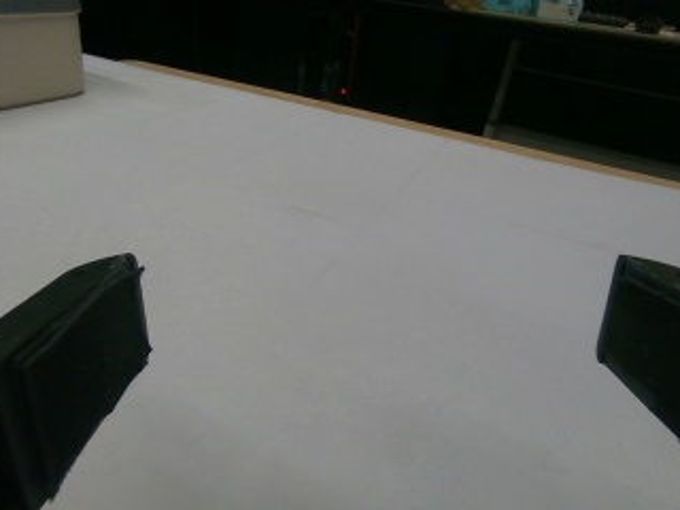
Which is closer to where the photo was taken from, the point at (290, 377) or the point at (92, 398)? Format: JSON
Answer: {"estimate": "point at (92, 398)"}
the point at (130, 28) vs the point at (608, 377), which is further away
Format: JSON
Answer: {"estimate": "point at (130, 28)"}
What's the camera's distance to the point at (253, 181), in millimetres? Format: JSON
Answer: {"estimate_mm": 312}
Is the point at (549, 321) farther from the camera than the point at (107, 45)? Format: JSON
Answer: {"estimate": false}
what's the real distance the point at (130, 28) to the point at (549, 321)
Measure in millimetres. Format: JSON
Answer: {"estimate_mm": 1939}
